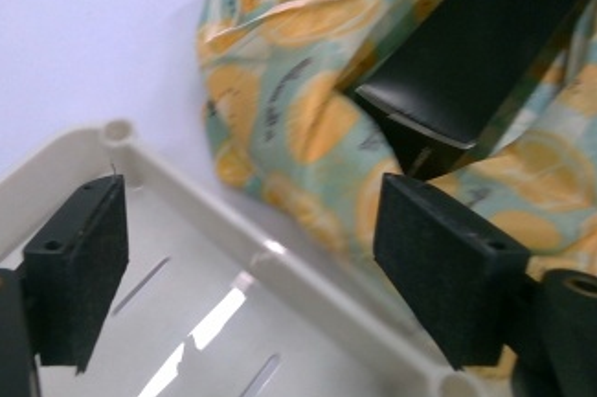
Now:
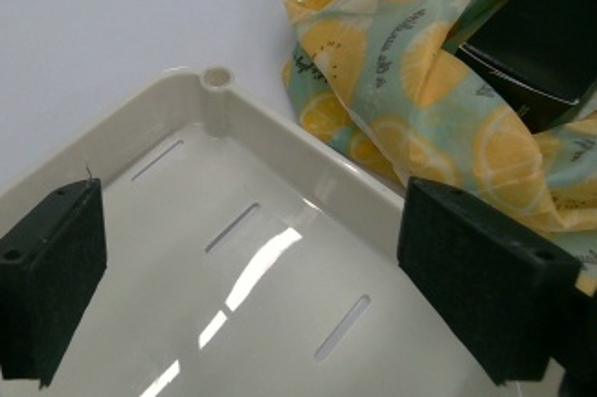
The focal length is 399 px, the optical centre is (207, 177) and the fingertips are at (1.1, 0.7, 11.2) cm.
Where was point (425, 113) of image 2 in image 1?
[312, 168]
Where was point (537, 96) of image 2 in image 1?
[433, 140]
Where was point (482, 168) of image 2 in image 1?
[364, 229]
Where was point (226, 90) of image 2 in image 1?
[126, 145]
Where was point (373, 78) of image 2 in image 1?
[262, 131]
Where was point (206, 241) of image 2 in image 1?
[115, 303]
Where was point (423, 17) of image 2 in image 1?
[309, 66]
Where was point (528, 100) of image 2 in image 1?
[427, 142]
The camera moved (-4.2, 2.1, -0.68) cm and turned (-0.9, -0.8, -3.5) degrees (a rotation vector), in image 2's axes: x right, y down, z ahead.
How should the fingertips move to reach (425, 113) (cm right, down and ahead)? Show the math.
Match in image 1: (312, 168)
Lens distortion: small
Without the rotation = (312, 168) rotated by (0.9, 0.8, 3.5) degrees = (319, 168)
Shift in x = 319 − 425 = -106 px
Pixels from centre = 319 − 207 = 112 px
Depth = (focal length × move right − pixels from centre × move ahead) ÷ shift = (399 × (-4.2) − 112 × (-0.68)) ÷ (-106) = (-1675.8 − (-76.16)) ÷ (-106) = -1599.64 ÷ (-106) = 15.1 cm
Right of the camera = (x − centre x) × depth ÷ focal length = (425 − 207) × 15.1 ÷ 399 = 8.3 cm
Down from the camera = (y − centre y) × depth ÷ focal length = (113 − 177) × 15.1 ÷ 399 = -2.4 cm
From the fingertips = (right, down, depth) − fingertips = (8.3, -2.4, 15.1) − (1.1, 0.7, 11.2) = (7.2, -3.1, 3.9) cm
Between the fingers? no
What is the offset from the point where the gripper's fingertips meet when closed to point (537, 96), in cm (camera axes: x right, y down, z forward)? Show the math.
Match in image 1: (433, 140)
Lens distortion: small
Without the rotation = (433, 140) rotated by (0.9, 0.8, 3.5) degrees = (443, 148)
Shift in x = 443 − 537 = -94 px
Pixels from centre = 443 − 207 = 236 px
Depth = (focal length × move right − pixels from centre × move ahead) ÷ shift = (399 × (-4.2) − 236 × (-0.68)) ÷ (-94) = (-1675.8 − (-160.48)) ÷ (-94) = -1515.32 ÷ (-94) = 16.1 cm
Right of the camera ≈ 13.5 cm
Down from the camera ≈ -3.3 cm
From the fingertips = (right, down, depth) − fingertips = (13.5, -3.3, 16.1) − (1.1, 0.7, 11.2) = (12.4, -4.0, 4.9) cm
Between the fingers? no
